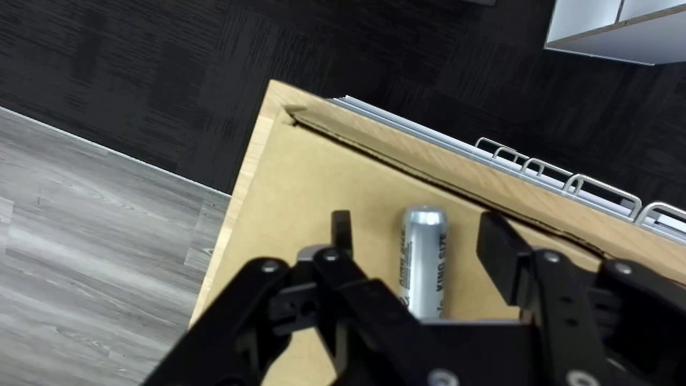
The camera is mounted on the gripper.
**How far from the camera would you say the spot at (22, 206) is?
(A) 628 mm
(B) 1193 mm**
B

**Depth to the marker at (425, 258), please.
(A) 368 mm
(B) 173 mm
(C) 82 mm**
B

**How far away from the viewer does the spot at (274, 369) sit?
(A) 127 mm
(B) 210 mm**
B

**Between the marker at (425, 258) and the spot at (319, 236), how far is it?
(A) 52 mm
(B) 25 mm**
A

